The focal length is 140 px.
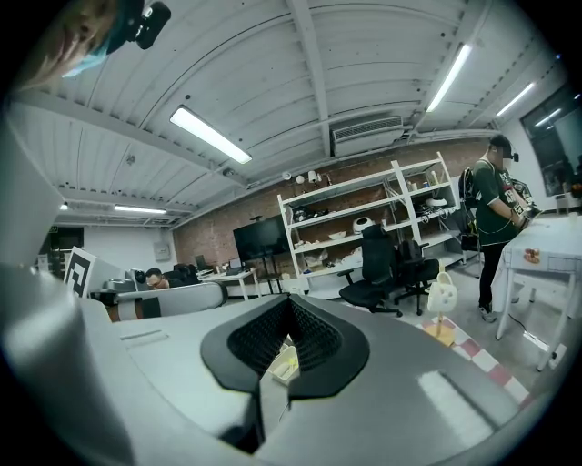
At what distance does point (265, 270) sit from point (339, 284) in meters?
1.55

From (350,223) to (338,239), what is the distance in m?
0.65

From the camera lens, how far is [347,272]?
1647 mm

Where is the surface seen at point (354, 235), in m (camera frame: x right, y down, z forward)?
(0.994, 0.099, 2.037)

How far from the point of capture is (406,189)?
5.424 feet

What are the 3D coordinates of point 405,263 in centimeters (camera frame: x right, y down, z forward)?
(125.2, 37.9, 122.5)

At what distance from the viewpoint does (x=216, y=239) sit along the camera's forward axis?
3538 mm

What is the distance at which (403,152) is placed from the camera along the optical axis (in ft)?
7.04

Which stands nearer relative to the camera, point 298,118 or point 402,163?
point 298,118

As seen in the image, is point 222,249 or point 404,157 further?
point 222,249

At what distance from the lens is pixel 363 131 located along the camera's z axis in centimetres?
177.8

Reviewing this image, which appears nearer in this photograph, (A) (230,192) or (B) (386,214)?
(B) (386,214)

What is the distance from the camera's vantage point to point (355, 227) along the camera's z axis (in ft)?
6.70

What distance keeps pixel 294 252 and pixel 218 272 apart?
238.4cm

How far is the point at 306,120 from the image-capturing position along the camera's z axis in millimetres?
1745

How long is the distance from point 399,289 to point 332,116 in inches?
112.71

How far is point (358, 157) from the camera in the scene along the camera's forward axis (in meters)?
2.45
